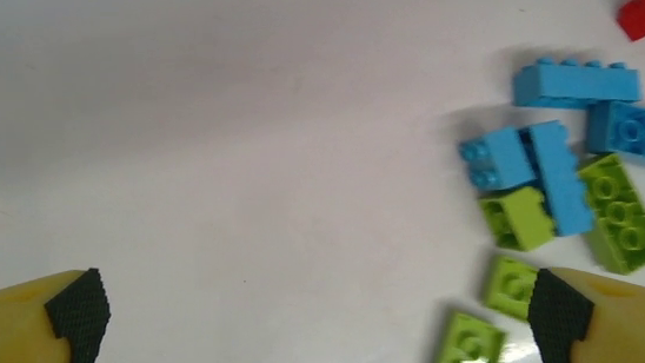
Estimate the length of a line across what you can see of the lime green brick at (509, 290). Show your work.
True size: about 3.1 cm
Edges: (503, 312), (519, 260)
Size in pixels = sqrt((519 - 503)^2 + (312 - 260)^2) = 54 px
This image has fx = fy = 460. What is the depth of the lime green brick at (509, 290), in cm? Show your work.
Distance = focal length * true size / size in pixels = 460 * 3.1 / 54 = 26.4 cm
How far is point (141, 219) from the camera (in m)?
0.260
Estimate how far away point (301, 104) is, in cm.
28.1
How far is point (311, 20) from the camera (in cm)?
29.1
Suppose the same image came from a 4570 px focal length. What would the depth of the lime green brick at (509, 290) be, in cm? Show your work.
Distance = focal length * true size / size in pixels = 4570 * 3.1 / 54 = 262.4 cm
